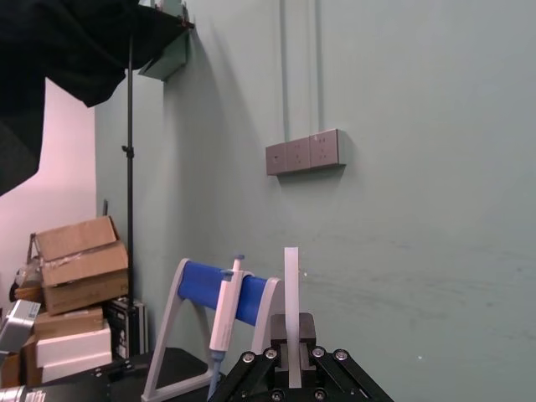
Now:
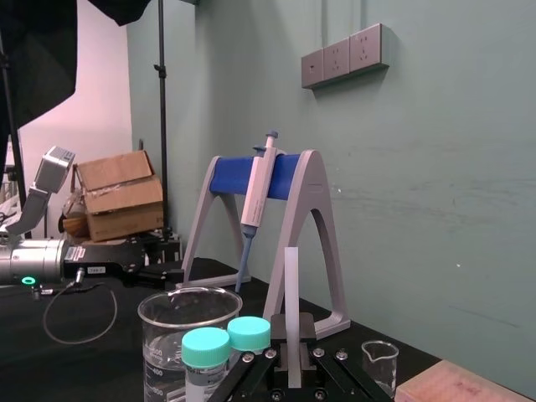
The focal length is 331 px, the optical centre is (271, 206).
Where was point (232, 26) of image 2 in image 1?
[199, 106]
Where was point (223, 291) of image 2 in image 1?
out of view
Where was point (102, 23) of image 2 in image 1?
hidden
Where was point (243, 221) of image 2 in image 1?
[212, 345]
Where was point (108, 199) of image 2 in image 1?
[68, 269]
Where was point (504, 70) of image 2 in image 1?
[444, 183]
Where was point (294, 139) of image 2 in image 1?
[260, 221]
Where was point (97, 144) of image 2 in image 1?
[58, 205]
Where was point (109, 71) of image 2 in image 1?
[74, 132]
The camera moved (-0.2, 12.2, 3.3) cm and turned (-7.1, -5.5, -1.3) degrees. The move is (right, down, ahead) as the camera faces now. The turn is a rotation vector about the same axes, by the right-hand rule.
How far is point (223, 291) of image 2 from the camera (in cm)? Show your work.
Match in image 1: out of view, so can't triangulate
Depth ~ 34.3 cm
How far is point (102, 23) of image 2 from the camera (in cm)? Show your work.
Match in image 1: hidden, so can't triangulate
Depth ~ 234.3 cm
